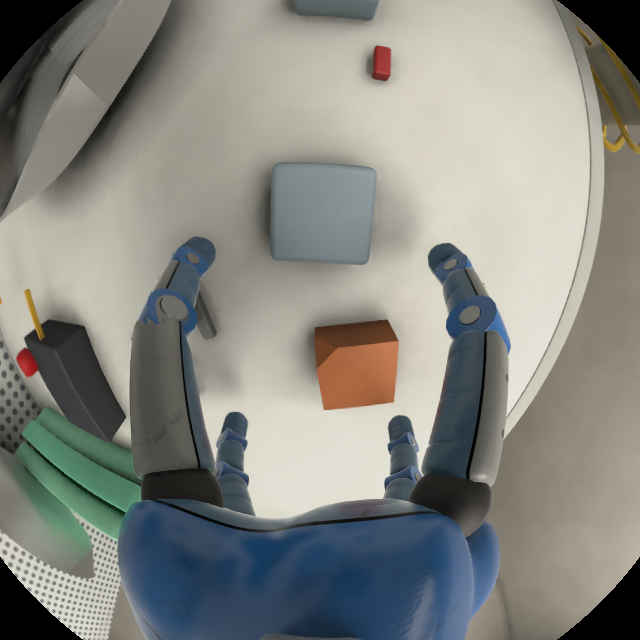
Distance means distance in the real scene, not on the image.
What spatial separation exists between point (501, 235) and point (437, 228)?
0.181 ft

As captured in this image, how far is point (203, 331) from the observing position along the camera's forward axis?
0.156 meters

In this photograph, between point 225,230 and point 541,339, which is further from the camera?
point 541,339

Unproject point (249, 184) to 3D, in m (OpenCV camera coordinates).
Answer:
(-0.041, -0.079, 0.120)

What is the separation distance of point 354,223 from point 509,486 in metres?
2.097

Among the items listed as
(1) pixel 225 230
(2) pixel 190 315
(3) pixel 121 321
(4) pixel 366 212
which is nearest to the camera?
(2) pixel 190 315

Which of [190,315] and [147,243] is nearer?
[190,315]

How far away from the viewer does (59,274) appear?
0.139 metres

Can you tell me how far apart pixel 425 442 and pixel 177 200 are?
320mm

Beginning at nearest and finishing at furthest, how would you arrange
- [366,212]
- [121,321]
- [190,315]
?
[190,315], [366,212], [121,321]

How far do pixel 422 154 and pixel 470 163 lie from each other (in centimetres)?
3.5

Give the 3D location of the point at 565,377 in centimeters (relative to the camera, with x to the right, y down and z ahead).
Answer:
(145.8, 34.2, 85.8)

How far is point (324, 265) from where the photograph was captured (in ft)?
0.470

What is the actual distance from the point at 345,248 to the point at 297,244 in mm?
23

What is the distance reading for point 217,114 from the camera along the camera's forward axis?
98mm

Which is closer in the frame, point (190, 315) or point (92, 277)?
point (190, 315)

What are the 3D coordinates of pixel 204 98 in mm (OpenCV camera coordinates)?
(-72, -138, 91)

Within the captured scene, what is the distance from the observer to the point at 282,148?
111 millimetres

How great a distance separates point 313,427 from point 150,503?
0.200 metres

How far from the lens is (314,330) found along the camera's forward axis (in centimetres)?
16.4

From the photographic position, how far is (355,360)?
0.461ft

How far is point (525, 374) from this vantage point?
0.188 meters

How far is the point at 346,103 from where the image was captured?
9.7cm
